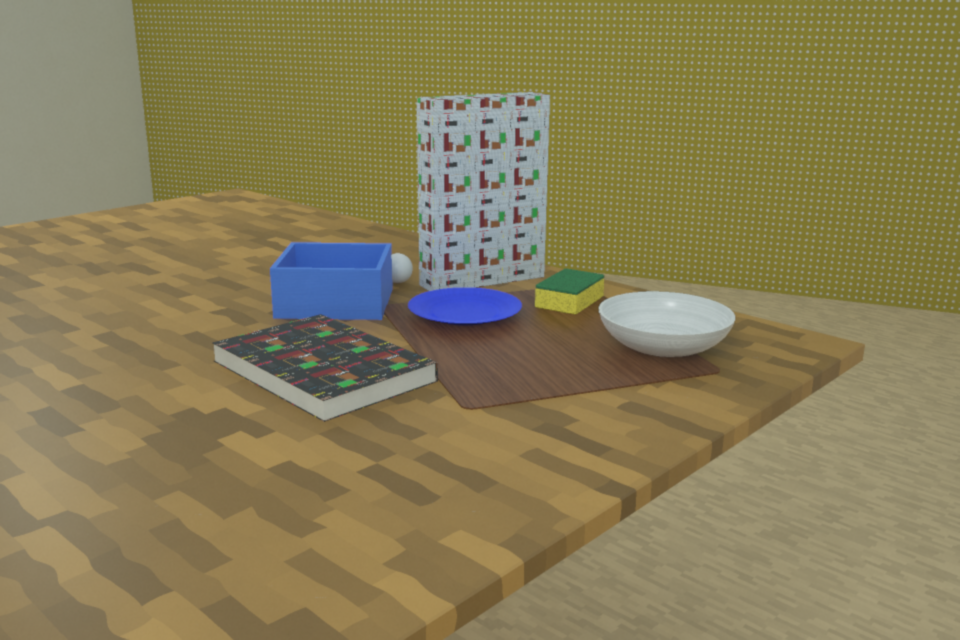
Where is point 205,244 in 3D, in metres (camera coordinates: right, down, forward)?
(-0.526, -0.145, 1.788)

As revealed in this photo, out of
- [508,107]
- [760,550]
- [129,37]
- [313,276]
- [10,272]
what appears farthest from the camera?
[129,37]

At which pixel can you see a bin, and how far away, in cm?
(332, 284), 136.7 cm

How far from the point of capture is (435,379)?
3.821 ft

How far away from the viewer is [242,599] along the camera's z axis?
745mm

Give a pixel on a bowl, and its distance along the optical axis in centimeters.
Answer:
[668,320], 133.7 centimeters

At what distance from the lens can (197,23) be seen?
494.6 cm

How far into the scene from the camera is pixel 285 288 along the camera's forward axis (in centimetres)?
137.0

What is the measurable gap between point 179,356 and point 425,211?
454mm

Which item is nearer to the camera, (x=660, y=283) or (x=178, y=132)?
(x=660, y=283)

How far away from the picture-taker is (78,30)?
15.542 ft

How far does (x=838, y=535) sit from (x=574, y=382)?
149.9cm

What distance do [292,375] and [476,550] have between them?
39.5 cm

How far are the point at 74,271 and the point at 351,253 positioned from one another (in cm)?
50.5

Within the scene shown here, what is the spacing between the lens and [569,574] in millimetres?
2182

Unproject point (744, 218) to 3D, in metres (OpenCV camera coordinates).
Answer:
(1.193, -0.458, 4.212)

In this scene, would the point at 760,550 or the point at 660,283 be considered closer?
the point at 760,550

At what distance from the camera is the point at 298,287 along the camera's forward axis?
137.0 centimetres

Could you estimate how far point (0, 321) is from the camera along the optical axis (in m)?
1.36
